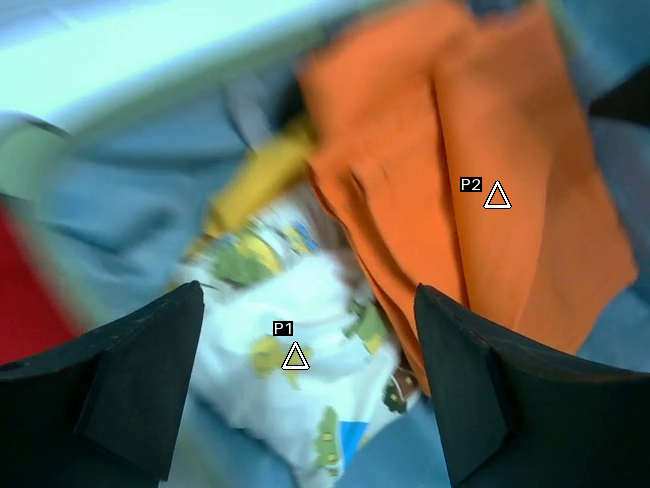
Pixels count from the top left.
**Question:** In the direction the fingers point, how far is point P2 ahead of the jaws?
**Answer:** 119 mm

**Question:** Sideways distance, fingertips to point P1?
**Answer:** left 13 mm

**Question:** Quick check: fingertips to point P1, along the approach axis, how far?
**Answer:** 24 mm

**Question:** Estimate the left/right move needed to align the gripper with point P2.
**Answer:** right 124 mm

